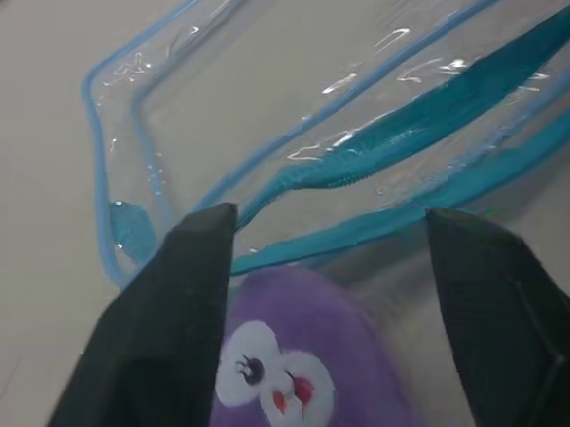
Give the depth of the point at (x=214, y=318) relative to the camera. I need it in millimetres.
77 millimetres
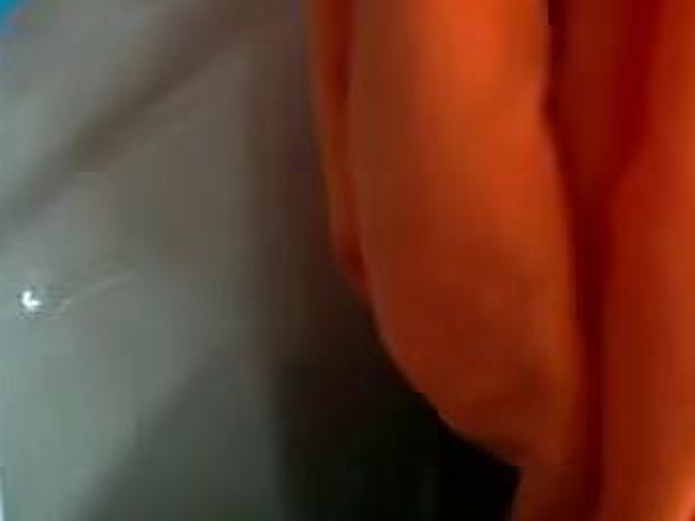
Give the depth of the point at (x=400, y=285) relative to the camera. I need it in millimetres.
63 millimetres
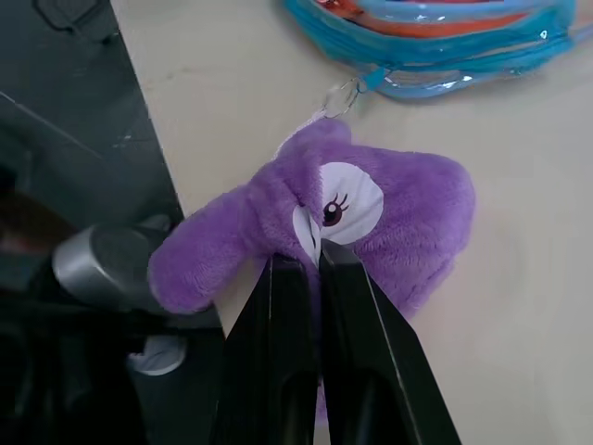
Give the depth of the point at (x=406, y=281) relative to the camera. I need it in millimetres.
102 millimetres
